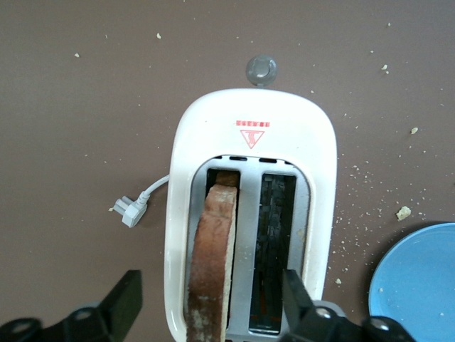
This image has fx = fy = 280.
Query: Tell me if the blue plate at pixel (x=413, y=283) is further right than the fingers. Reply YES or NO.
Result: YES
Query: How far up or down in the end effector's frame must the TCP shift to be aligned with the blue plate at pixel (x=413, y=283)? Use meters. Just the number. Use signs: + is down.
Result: 0.095
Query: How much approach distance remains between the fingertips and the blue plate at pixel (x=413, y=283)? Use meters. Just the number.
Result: 0.183
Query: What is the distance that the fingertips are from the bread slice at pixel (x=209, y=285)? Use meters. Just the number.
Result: 0.030
